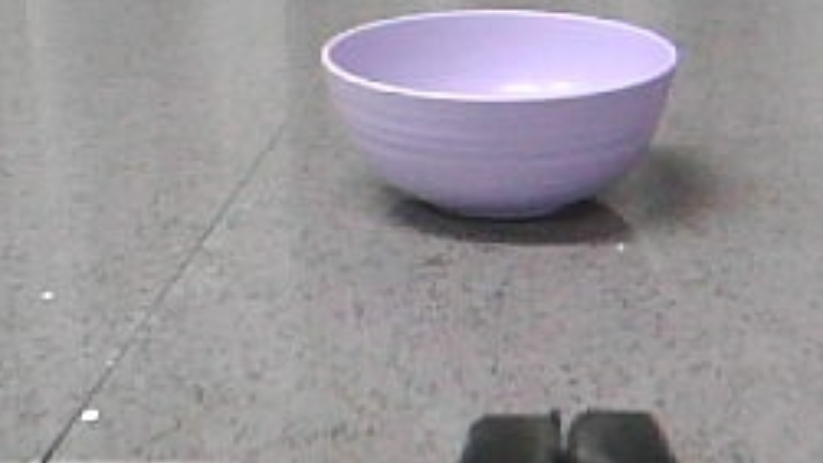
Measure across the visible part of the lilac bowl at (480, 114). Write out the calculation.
True span: about 11.4 cm
Opposite edges: (339, 114), (660, 114)
Apparent span = 660 - 339 = 321 px
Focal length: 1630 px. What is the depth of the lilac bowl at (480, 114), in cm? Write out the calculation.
Depth = focal length * true span / apparent span = 1630 * 11.4 / 321 = 57.9 cm
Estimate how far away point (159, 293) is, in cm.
52.8
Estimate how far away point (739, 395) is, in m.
0.462
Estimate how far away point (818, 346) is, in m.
0.496
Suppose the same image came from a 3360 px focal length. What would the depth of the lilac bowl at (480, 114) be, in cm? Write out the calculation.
Depth = focal length * true span / apparent span = 3360 * 11.4 / 321 = 119.3 cm
